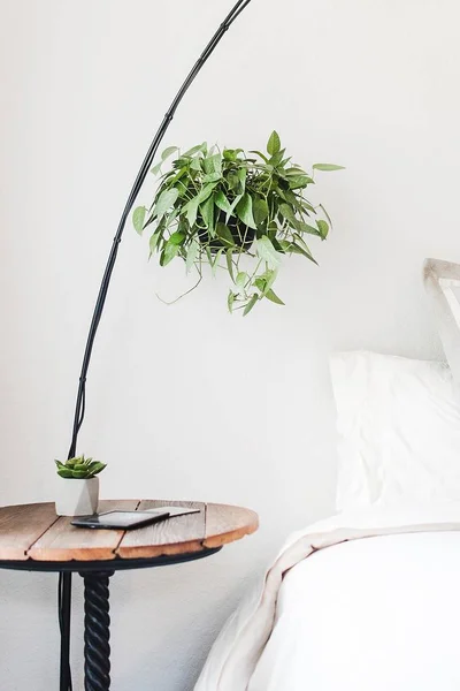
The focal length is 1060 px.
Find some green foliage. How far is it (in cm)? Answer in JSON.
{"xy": [234, 214], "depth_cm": 182.7}
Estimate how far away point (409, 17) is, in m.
2.220
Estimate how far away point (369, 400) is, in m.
1.930
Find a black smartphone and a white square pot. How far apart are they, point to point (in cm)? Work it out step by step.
Black smartphone: at (121, 519), depth ~ 153.9 cm
White square pot: at (77, 496), depth ~ 161.5 cm
Offset in the image plane ~ 7.8 cm
Depth offset = 161.5 - 153.9 = 7.6 cm
Straight-line distance = sqrt(offset in the image plane**2 + depth offset**2) = sqrt(7.8**2 + 7.6**2) = 10.9 cm
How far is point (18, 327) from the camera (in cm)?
190.2
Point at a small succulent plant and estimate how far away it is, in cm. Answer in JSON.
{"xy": [79, 468], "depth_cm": 162.8}
